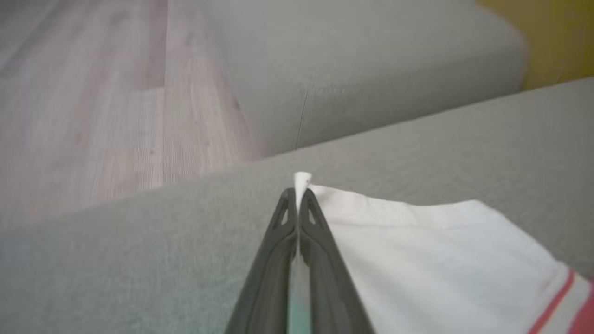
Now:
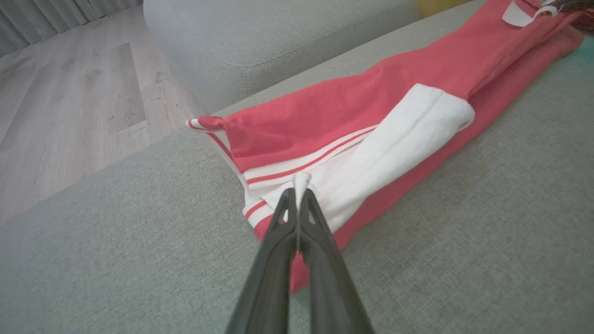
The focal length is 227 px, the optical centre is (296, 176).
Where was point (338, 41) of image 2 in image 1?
[435, 80]
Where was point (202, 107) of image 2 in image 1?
[230, 90]
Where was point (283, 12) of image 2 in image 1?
[373, 18]
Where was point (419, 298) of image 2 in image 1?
out of view
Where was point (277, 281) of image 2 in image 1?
on the gripper
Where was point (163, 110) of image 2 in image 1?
[185, 81]
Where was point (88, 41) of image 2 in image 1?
out of view
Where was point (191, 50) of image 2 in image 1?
[239, 32]
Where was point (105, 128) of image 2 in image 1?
[116, 85]
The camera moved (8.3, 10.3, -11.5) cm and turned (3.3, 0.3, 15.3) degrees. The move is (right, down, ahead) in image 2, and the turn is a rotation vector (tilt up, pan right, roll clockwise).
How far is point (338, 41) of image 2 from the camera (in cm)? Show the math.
Match in image 1: (435, 80)
Lens distortion: small
Without the rotation = (435, 80) rotated by (-3.3, -0.3, -15.3) degrees = (402, 63)
Shift in x = 402 - 338 = 64 px
Pixels from centre = 402 - 296 = 106 px
Depth = (focal length * move right - pixels from centre * move ahead) / shift = (227 * 8.3 - 106 * (-11.5)) / 64 = (1884.1 - (-1219)) / 64 = 3103.1 / 64 = 48.5 cm
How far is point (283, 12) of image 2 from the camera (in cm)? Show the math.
Match in image 1: (373, 18)
Lens distortion: small
Without the rotation = (373, 18) rotated by (-3.3, -0.3, -15.3) degrees = (328, 23)
Shift in x = 328 - 283 = 45 px
Pixels from centre = 328 - 296 = 32 px
Depth = (focal length * move right - pixels from centre * move ahead) / shift = (227 * 8.3 - 32 * (-11.5)) / 45 = (1884.1 - (-368)) / 45 = 2252.1 / 45 = 50.0 cm
